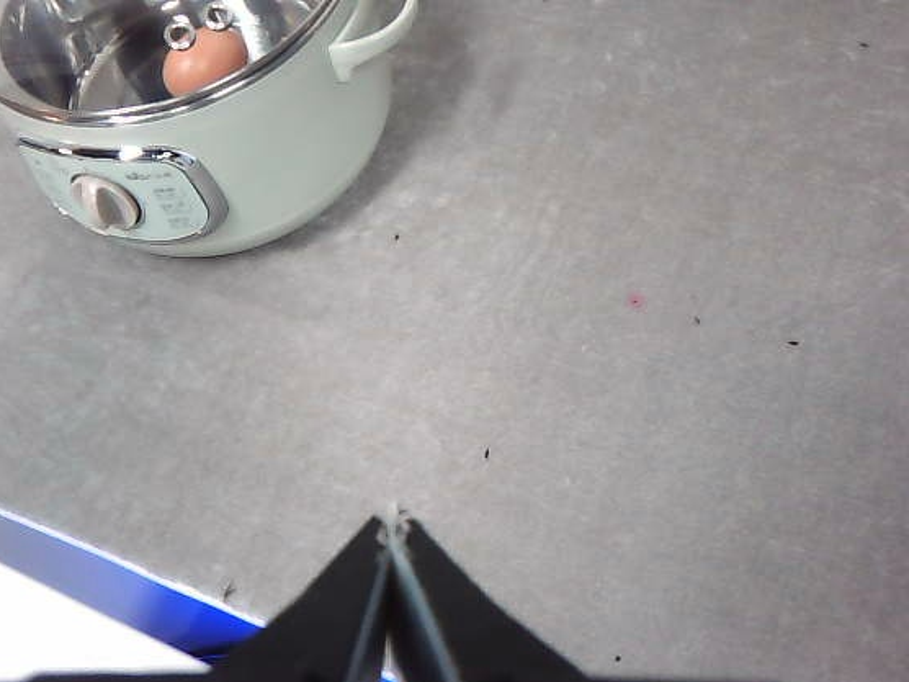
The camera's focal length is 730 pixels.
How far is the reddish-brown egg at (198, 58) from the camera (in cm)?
47.0
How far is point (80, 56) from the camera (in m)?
0.482
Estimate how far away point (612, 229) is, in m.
0.466
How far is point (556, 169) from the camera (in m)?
0.492
